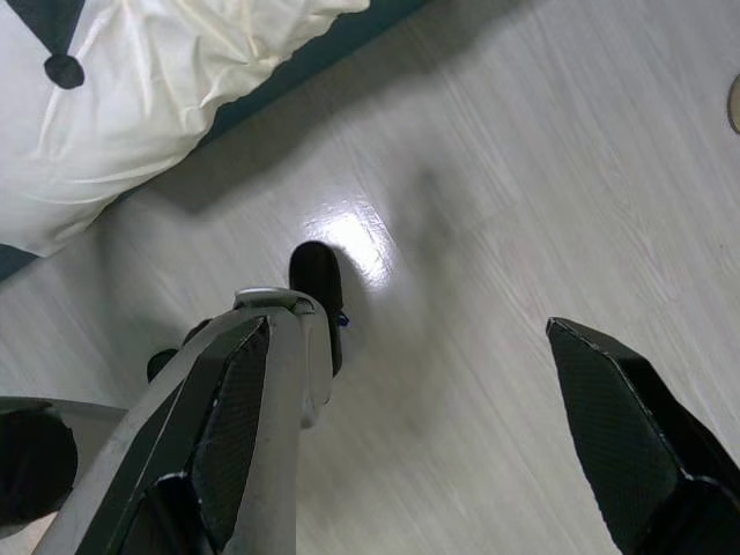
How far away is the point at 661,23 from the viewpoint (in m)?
0.610

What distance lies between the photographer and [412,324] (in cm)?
64.4

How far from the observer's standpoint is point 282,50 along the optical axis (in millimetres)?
309

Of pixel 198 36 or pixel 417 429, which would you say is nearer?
pixel 198 36

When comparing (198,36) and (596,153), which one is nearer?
(198,36)

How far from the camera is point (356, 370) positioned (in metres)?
0.649

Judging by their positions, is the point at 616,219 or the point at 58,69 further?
the point at 616,219

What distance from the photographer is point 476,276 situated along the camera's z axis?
0.639 meters

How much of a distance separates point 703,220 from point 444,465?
49.0 cm

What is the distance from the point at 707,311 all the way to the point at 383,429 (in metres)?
0.478

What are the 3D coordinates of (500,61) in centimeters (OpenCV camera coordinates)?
(17.3, -27.5, 61.2)

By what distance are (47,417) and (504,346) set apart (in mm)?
520

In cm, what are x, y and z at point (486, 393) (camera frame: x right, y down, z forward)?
(16.5, 16.9, 65.4)

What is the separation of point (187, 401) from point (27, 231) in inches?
14.37

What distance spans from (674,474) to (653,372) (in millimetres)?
22

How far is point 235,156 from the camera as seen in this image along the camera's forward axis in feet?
2.024

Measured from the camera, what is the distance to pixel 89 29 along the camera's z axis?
10.52 inches

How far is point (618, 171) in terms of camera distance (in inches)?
24.77

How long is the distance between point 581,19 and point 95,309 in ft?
2.449

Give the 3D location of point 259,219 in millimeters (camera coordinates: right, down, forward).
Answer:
(-144, -71, 628)

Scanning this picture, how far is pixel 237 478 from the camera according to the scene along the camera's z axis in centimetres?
8.5
